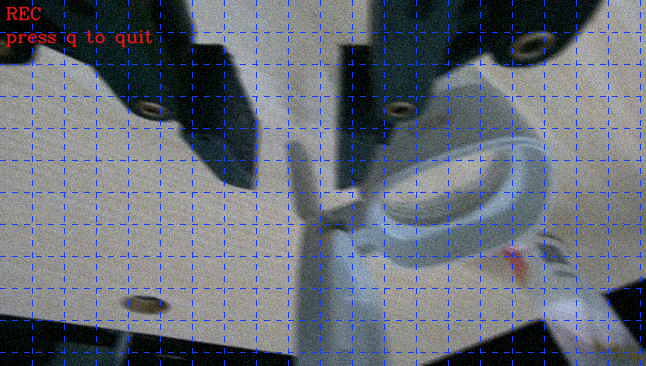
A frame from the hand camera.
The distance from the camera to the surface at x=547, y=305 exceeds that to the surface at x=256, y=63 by 7.6cm.
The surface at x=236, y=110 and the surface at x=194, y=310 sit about 38.5cm from each other.
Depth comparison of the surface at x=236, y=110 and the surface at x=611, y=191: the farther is the surface at x=611, y=191.
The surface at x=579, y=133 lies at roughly 25.1cm from the camera.
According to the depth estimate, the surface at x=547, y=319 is 26.7cm from the camera.
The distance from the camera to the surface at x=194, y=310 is 40.3cm.
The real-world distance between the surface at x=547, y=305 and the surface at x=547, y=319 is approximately 1.2cm.
